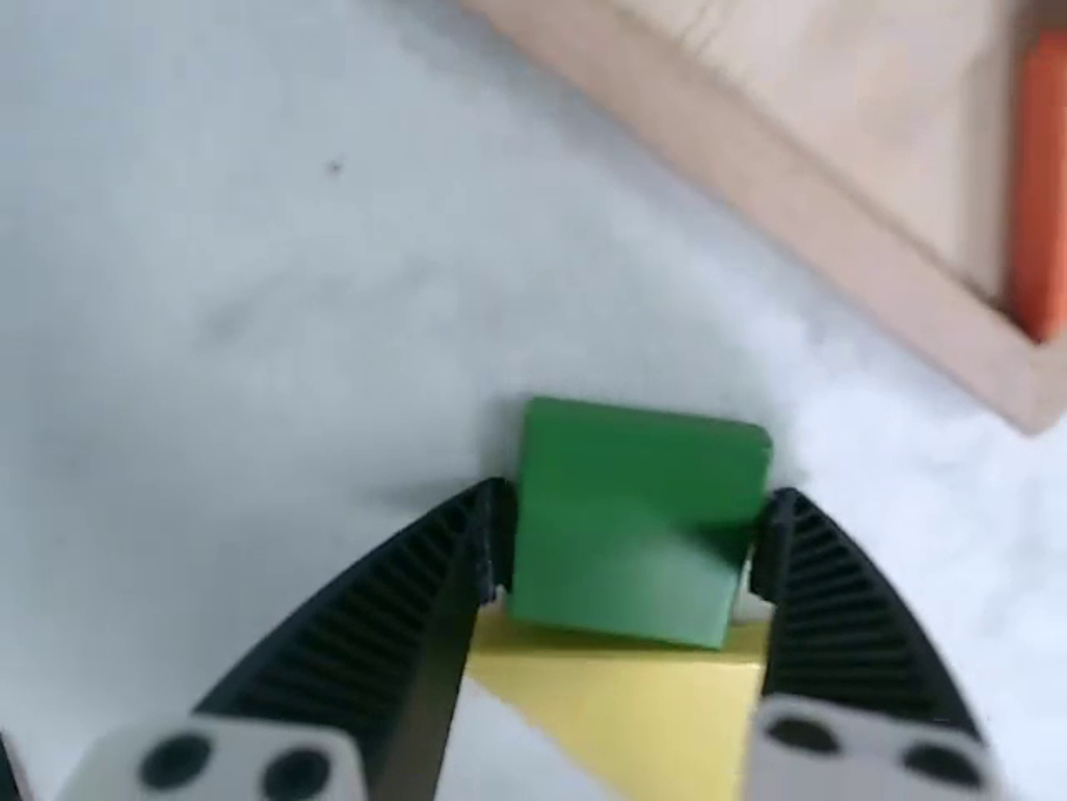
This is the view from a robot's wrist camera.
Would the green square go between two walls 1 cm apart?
no
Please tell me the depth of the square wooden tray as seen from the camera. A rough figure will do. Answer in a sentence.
That's 9 cm.
